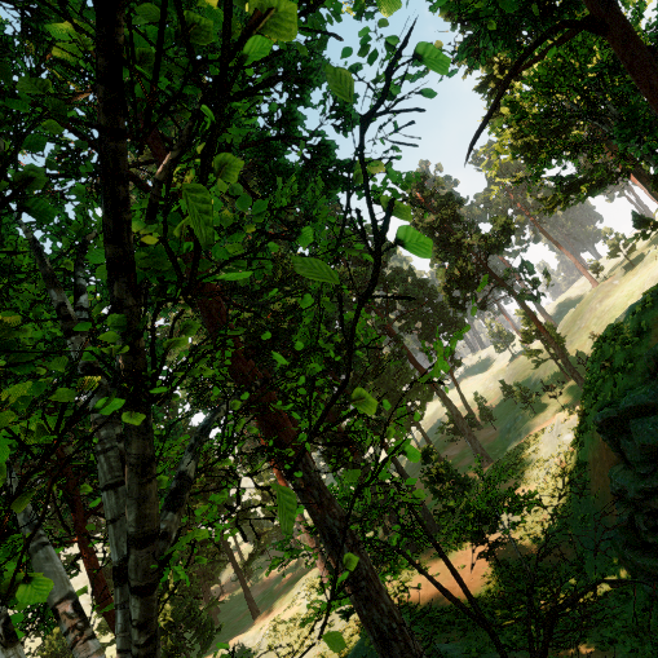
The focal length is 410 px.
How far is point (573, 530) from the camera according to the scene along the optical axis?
703 inches

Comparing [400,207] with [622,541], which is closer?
[400,207]

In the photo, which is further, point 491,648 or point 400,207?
point 491,648

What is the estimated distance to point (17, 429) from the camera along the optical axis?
2643 millimetres

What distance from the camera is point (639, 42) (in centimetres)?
885

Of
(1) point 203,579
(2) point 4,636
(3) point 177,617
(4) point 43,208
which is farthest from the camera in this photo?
(1) point 203,579

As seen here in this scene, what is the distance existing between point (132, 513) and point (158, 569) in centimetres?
52

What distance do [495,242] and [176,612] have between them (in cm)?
3471

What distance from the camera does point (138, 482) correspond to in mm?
3249

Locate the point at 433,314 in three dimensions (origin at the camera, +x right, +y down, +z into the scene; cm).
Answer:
(1374, -179, 5257)

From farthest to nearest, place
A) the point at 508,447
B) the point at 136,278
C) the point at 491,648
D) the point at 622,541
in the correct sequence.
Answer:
the point at 508,447 > the point at 491,648 > the point at 622,541 > the point at 136,278

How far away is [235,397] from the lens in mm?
6640

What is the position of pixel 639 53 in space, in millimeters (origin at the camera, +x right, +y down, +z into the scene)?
(6971, -6162, 8826)

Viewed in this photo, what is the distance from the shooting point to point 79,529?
15562 mm

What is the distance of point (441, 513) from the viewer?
25266mm

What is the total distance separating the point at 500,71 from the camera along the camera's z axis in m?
27.4

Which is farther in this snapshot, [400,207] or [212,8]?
[212,8]

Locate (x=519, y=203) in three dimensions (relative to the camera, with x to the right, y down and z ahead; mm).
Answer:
(31072, -20312, 65192)

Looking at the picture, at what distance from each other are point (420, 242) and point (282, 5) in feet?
3.03

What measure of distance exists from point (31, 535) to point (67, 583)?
9.19 feet

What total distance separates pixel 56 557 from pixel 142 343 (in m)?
2.98

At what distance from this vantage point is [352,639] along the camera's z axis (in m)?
21.3

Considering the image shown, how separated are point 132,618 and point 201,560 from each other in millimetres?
3053
